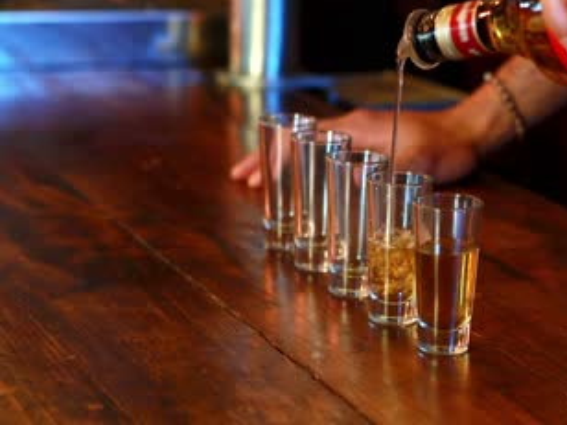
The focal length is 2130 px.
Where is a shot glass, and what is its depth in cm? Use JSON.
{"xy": [446, 269], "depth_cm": 133.4}
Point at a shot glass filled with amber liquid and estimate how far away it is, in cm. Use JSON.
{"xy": [393, 245], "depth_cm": 138.6}
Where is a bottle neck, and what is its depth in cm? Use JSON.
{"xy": [446, 34], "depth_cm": 143.6}
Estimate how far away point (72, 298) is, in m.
1.452
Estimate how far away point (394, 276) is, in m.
1.396
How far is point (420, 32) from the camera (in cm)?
145.5
